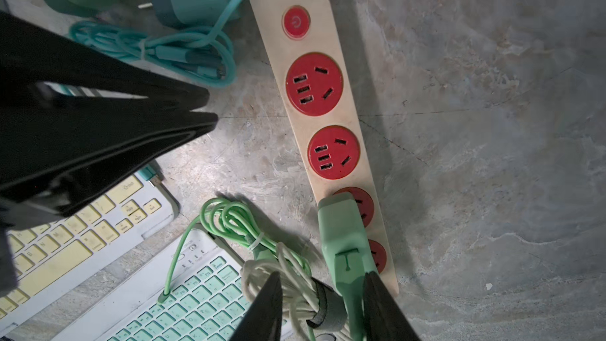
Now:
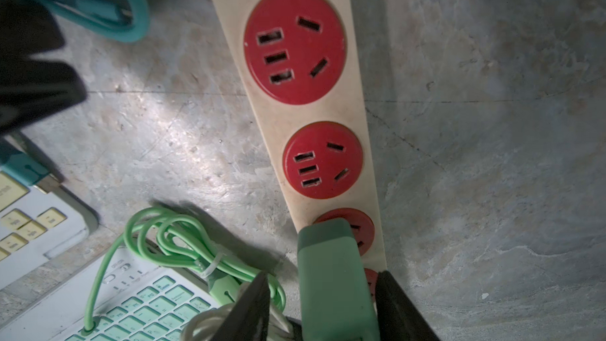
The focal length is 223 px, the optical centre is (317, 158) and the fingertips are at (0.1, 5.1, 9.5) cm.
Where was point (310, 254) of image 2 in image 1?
[325, 211]
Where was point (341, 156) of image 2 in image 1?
[344, 147]
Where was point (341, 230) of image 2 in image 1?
[346, 196]
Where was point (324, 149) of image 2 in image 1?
[333, 143]
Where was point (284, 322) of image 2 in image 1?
[309, 280]
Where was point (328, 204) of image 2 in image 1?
[339, 184]
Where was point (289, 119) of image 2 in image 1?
[311, 125]
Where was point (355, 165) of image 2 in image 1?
[355, 154]
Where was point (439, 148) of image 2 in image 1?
[419, 147]
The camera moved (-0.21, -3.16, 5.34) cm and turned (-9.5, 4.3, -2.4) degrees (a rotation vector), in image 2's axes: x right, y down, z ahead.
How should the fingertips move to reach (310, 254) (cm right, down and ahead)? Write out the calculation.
Match in image 1: (325, 211)
Lens distortion: small
Corrected for the turn = (325, 211) rotated by (9.5, -4.3, 2.4) degrees = (307, 173)
Parallax in y = 173 - 254 = -81 px
Pixels from centre = 173 - 158 = 15 px
Depth = (focal length × move down - pixels from centre × move ahead) / parallax = (223 × (-3.16) - 15 × 5.34) / (-81) = (-704.68 - 80.1) / (-81) = -784.78 / (-81) = 9.7 cm
Right of the camera ≈ -0.3 cm
Down from the camera ≈ 3.9 cm
Offset = (right, down, depth) - fingertips = (-0.3, 3.9, 9.7) - (0.1, 5.1, 9.5) = (-0.4, -1.2, 0.2) cm
Between the fingers? maybe
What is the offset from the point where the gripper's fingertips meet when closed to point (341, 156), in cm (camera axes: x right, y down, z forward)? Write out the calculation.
Match in image 1: (344, 147)
Lens distortion: small
Corrected for the turn = (344, 147) rotated by (9.5, -4.3, 2.4) degrees = (329, 110)
Parallax in y = 110 - 156 = -46 px
Pixels from centre = 110 - 158 = -48 px
Depth = (focal length × move down - pixels from centre × move ahead) / parallax = (223 × (-3.16) - (-48) × 5.34) / (-46) = (-704.68 - (-256.32)) / (-46) = -448.36 / (-46) = 9.7 cm
Right of the camera = (x - centre x) × depth / focal length = (341 - 317) × 9.7 / 223 = 1.0 cm
Down from the camera = (y - centre y) × depth / focal length = (156 - 158) × 9.7 / 223 = -0.1 cm
Offset = (right, down, depth) - fingertips = (1.0, -0.1, 9.7) - (0.1, 5.1, 9.5) = (0.9, -5.2, 0.2) cm
Between the fingers? no
